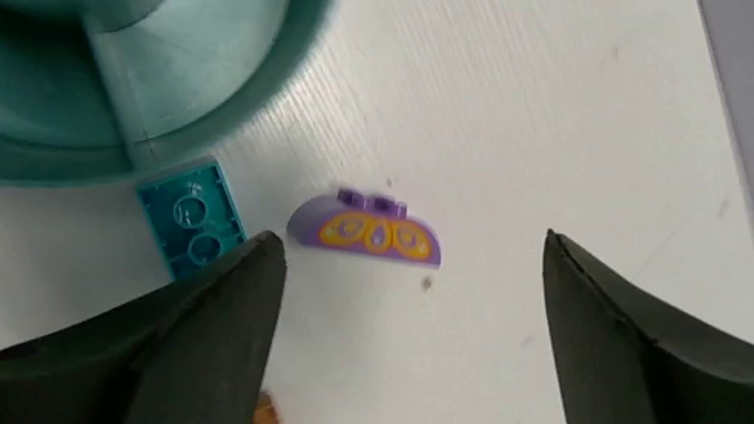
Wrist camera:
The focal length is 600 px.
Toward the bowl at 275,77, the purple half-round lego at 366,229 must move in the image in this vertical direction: up.
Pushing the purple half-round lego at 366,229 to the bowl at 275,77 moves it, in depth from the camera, closer
